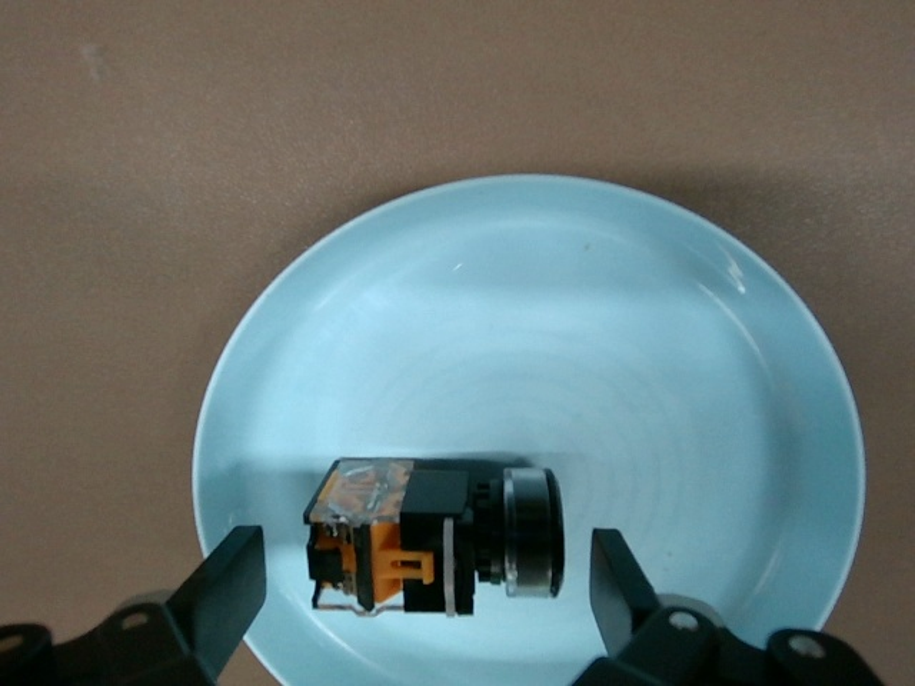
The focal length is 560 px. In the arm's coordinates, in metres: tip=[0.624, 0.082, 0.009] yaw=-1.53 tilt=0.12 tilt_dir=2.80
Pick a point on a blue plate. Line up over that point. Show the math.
Blue plate: at (569, 325)
Spot straight below the gripper: (427, 558)
Error right in the image ≈ 0.043 m
Error up in the image ≈ 0.068 m
Image right, in the arm's axes = (cos(yaw), sin(yaw)) = (cos(-1.53), sin(-1.53)) = (0.041, -0.999)
Image up, in the arm's axes = (-sin(yaw), cos(yaw)) = (0.999, 0.041)
Move = error right * image right + error up * image up = 0.043 * (0.041, -0.999) + 0.068 * (0.999, 0.041) = (0.070, -0.040) m
Goal = tip + move = (0.624, 0.082) + (0.070, -0.040) = (0.694, 0.042) m
Length of the move = sqrt(0.070^2 + (-0.040)^2) = 0.081 m
Lined up to begin with (within 0.02 m)? 0.081 >= 0.02, so no
